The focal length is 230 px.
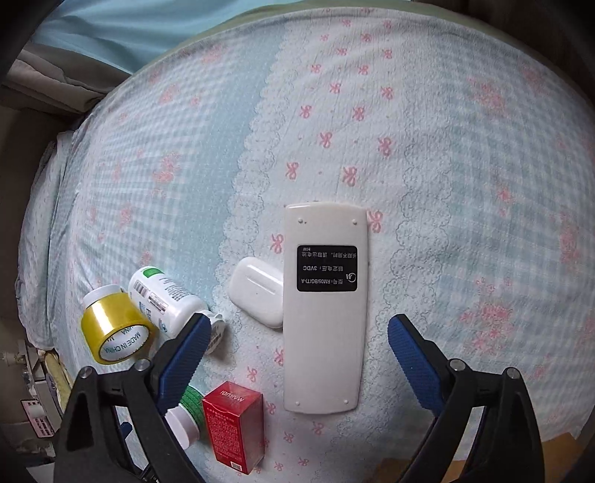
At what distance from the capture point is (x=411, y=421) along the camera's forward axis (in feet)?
0.439

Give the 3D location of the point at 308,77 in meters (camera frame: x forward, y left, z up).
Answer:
(0.177, -0.010, 0.176)

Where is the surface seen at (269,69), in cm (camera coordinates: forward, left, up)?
(19.3, 3.2, 20.8)

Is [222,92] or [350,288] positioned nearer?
[350,288]

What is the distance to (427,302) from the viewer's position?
5.49 inches

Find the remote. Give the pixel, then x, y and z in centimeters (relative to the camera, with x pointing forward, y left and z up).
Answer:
(324,308), at (15.2, -1.8, -3.7)

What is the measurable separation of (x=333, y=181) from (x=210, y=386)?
0.234m

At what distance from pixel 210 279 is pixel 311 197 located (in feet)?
0.389

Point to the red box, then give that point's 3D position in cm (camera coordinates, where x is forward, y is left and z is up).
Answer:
(234, 425), at (14.7, 5.3, -14.5)

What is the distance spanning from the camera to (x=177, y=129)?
9.19 inches

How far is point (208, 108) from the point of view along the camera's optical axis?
8.56 inches

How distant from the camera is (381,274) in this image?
15.2cm

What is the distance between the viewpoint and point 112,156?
300 millimetres

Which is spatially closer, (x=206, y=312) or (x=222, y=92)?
(x=206, y=312)

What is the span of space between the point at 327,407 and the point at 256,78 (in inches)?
13.01

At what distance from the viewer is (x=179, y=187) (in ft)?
0.726

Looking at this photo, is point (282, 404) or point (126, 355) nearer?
point (282, 404)

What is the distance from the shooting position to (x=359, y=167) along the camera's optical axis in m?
0.160

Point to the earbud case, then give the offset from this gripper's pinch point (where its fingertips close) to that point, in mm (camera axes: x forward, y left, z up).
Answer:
[257,292], offset (40, 32, 8)

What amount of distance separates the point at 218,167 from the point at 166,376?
0.194 m
